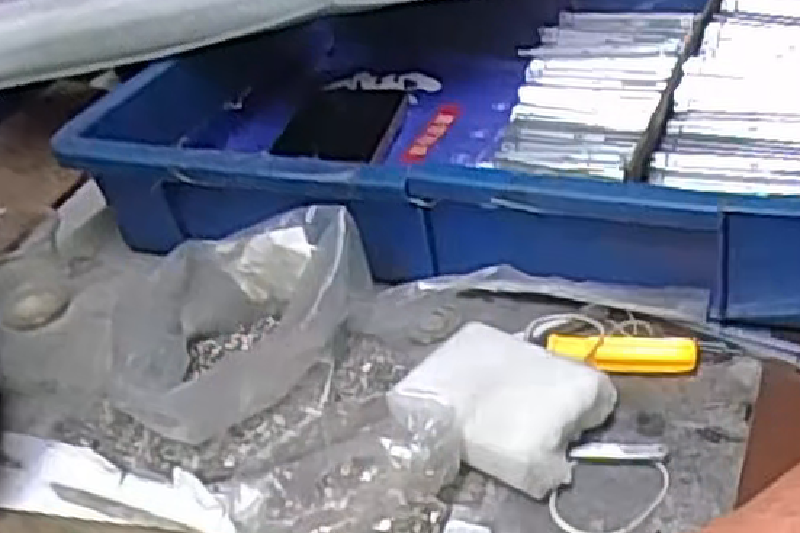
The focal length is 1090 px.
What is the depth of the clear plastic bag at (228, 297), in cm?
49.7
